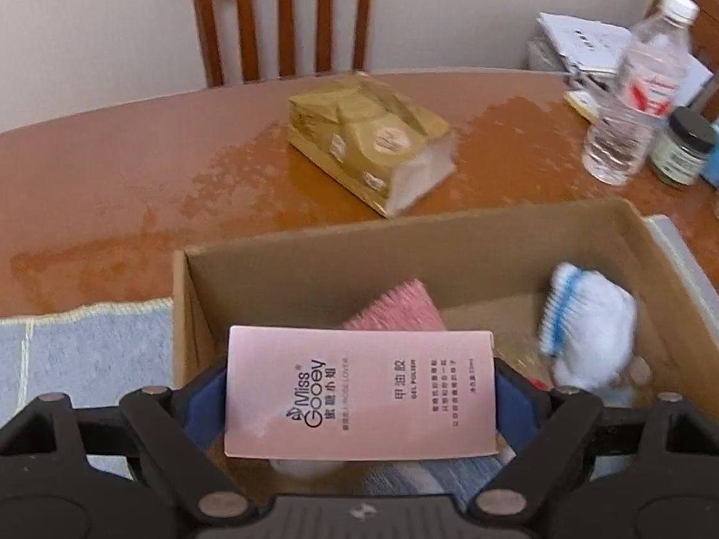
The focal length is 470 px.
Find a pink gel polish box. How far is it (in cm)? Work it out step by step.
Location: (362, 392)
Opposite edges: (359, 460), (362, 330)
Apparent size = √((362 - 359)² + (460 - 330)²) = 130 px
True size ≈ 3.6 cm
Distance from the camera = focal length × true size / apparent size = 470 × 3.6 / 130 = 13.0 cm
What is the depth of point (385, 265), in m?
0.282
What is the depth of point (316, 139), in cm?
41.9
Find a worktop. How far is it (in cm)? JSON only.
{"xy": [115, 157], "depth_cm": 42.4}
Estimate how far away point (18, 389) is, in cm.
26.9
